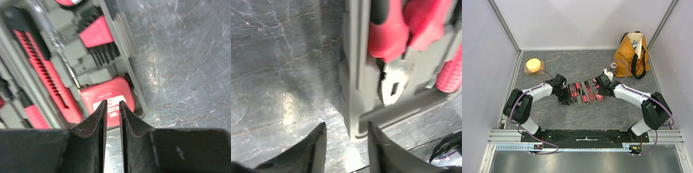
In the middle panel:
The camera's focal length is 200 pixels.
(1) Along the gripper's pointing direction, how far is the fingertip plane from the pliers at (395,77)?
A. 2.0 centimeters B. 3.1 centimeters C. 4.7 centimeters
Solution: A.
(2) Compared with the jaws, is the pliers at (395,77) on the left or the right?
A. right B. left
Solution: A.
(3) hand lined up w/ the tool kit at (356,70) to within 3 centimeters?
A. Yes B. No
Solution: B.
